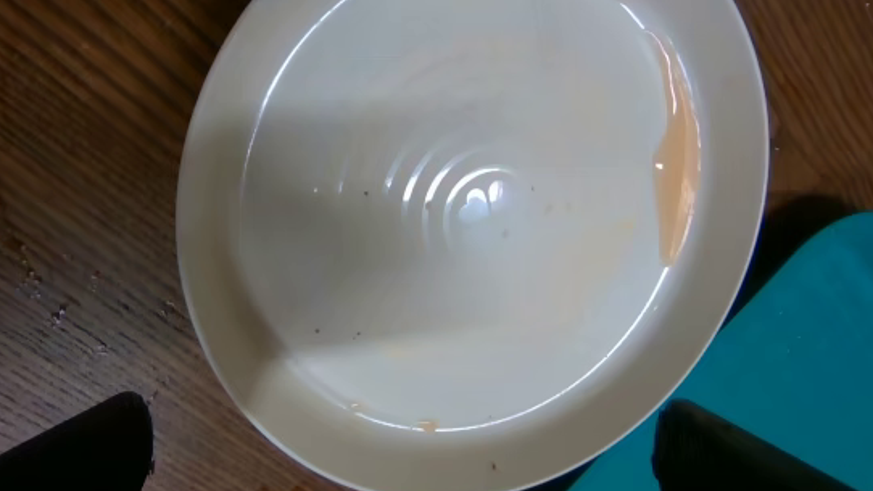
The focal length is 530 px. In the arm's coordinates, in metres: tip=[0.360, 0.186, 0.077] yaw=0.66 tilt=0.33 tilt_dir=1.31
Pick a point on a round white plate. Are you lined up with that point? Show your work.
Round white plate: pixel (474, 202)
Spot straight below the gripper: (337, 280)
Error right in the picture ≈ 0.046 m
Error up in the picture ≈ 0.024 m
Picture right, in the arm's axes = (cos(yaw), sin(yaw)) = (cos(0.66), sin(0.66)) = (0.790, 0.613)
Picture up, in the arm's axes = (-sin(yaw), cos(yaw)) = (-0.613, 0.790)
Move = error right · picture right + error up · picture up = 0.046 · (0.790, 0.613) + 0.024 · (-0.613, 0.790) = (0.022, 0.047) m
Goal = tip + move = (0.360, 0.186) + (0.022, 0.047) = (0.382, 0.233) m
Distance to move = √(0.022² + 0.047²) = 0.052 m
Lined up (within 0.02 m)? 0.052 ≥ 0.02, so no
